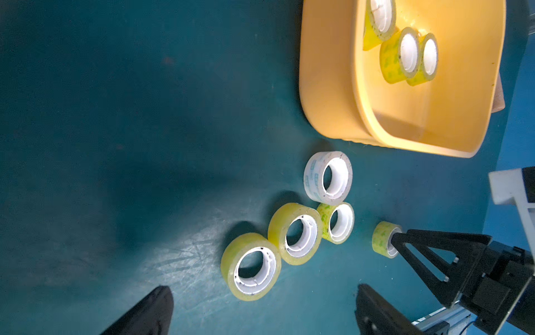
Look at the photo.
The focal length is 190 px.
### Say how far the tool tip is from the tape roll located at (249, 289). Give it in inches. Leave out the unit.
2.2

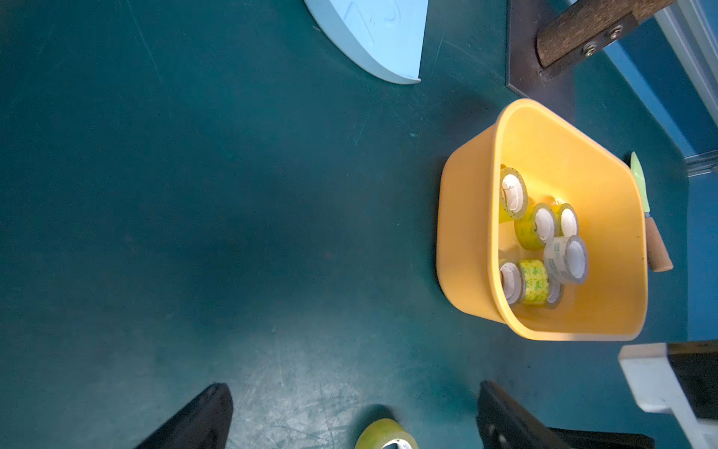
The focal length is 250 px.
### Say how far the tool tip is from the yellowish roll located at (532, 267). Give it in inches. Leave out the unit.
7.9

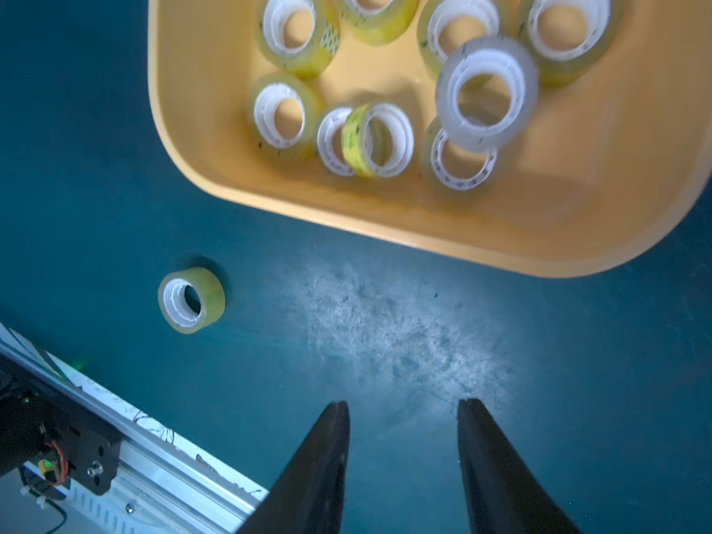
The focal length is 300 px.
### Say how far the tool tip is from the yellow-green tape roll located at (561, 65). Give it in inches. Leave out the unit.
6.7

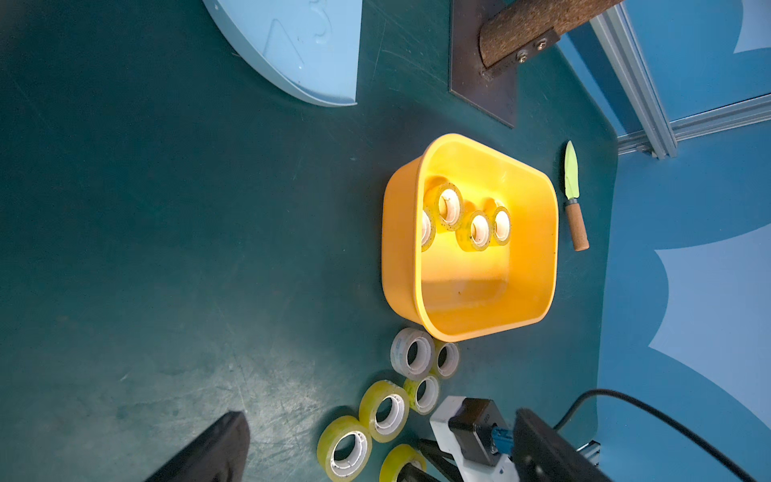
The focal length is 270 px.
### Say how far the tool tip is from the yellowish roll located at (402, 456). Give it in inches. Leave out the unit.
8.9

